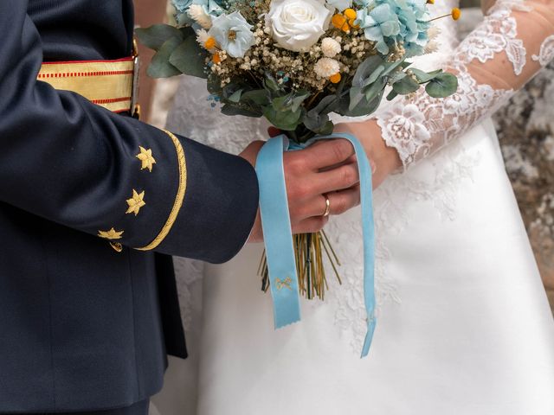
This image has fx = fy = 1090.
Input: How far is the gold braid on cuff near (177, 199) to the red and yellow sash near (95, 80)? Tell me briefly.
Output: approx 15 centimetres
Input: Say the depth of the gold braid on cuff. Answer in a sentence.
Output: The camera is 102 centimetres from the gold braid on cuff.
Input: What depth would a depth sensor at the camera report for the light blue satin ribbon? Tell me briefly.
Output: Estimated at 108 centimetres.
